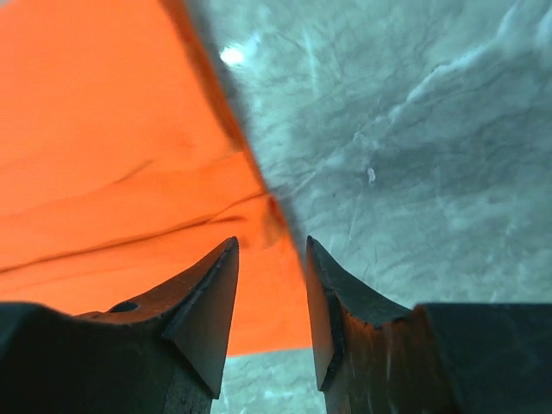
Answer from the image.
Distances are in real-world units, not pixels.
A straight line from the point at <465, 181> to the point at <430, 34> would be 70 mm long.
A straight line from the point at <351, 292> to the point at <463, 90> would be 114 mm long.
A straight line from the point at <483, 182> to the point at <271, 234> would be 110 mm long.
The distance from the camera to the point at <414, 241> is 182 mm.
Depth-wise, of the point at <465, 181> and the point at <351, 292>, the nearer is the point at <351, 292>.
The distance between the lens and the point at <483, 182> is 163 mm.
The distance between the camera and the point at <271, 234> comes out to 187 mm.
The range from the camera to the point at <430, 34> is 141 mm.
